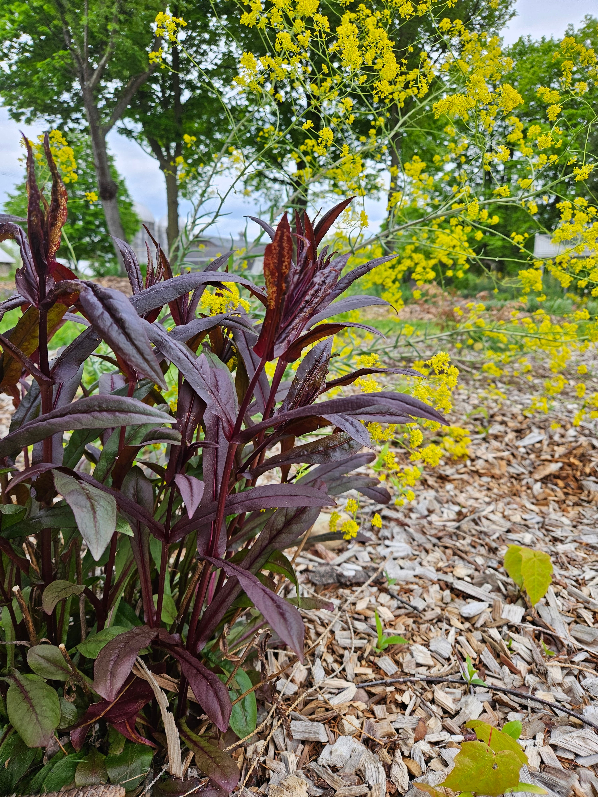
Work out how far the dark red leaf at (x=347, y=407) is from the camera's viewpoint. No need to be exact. 13in
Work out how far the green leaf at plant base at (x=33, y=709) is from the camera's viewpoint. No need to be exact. 14in
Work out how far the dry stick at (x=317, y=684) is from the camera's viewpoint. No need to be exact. 22in
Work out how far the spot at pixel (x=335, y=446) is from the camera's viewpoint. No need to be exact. 16in
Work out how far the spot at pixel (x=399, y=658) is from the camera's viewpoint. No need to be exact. 23in
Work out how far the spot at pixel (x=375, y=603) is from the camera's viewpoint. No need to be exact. 27in
